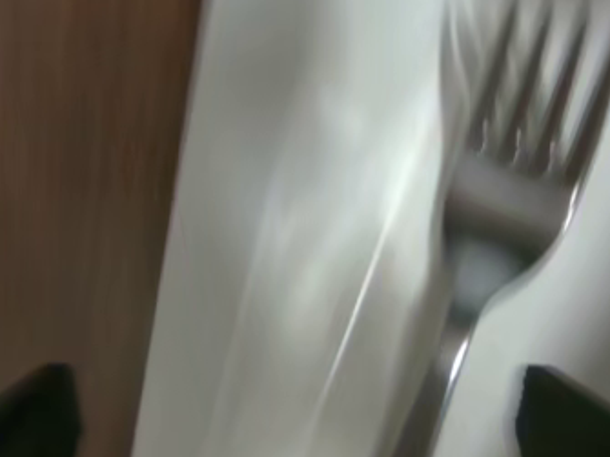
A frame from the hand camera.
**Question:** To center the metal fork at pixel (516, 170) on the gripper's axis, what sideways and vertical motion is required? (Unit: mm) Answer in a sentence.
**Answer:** The in-plane displacement between the gripper axis and the metal fork at pixel (516, 170) amounts to 48mm to the right and 20mm up.

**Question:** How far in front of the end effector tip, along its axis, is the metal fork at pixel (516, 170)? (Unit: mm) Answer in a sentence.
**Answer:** Projected onto the approach axis, the distance from the fingertips to the metal fork at pixel (516, 170) comes to 44mm.

